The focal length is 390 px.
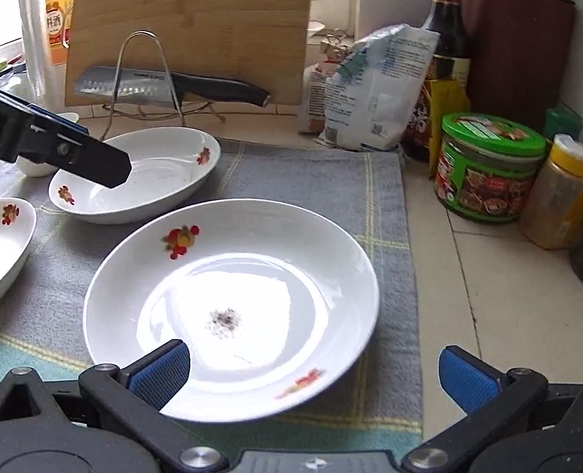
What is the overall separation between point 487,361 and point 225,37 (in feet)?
1.43

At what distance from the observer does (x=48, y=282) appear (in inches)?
10.74

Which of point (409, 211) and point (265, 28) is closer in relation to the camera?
point (409, 211)

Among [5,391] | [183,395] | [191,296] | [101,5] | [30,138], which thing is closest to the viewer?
[5,391]

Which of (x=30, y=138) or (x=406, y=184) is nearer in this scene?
(x=30, y=138)

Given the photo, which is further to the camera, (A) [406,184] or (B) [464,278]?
(A) [406,184]

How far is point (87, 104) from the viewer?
484 millimetres

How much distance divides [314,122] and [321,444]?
1.285ft

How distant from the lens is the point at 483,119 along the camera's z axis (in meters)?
0.35

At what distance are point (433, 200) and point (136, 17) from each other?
440 mm

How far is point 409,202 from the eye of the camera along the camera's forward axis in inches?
14.20

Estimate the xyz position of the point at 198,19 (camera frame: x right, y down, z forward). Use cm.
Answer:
(-11.9, -27.1, 41.9)

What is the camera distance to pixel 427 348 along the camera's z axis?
0.749 ft

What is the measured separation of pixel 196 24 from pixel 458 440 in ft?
1.63

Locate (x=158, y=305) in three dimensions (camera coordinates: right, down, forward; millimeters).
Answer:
(-93, 47, 257)

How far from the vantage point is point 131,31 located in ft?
1.43

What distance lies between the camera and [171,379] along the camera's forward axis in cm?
11.2

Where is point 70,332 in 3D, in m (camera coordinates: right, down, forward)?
(-0.158, 0.065, 0.236)

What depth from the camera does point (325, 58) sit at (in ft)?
1.53

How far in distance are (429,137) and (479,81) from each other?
90mm

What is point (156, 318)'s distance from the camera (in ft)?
0.81

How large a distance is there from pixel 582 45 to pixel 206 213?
16.68 inches

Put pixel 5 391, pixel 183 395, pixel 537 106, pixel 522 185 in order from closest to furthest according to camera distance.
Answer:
pixel 5 391 → pixel 183 395 → pixel 522 185 → pixel 537 106
